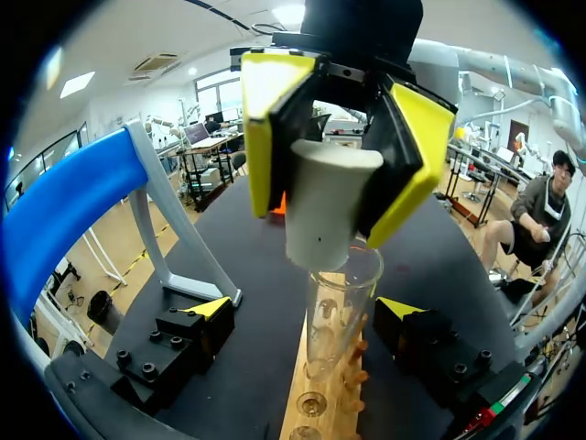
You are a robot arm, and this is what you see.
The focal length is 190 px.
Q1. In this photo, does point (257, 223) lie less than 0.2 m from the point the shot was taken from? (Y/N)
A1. N.

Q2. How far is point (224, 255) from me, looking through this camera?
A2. It's about 0.351 m away.

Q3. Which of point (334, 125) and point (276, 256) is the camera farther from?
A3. Point (334, 125) is further.

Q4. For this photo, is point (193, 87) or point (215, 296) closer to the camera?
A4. Pretty sure it's point (215, 296).

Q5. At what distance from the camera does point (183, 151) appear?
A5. About 1.573 m from the camera.

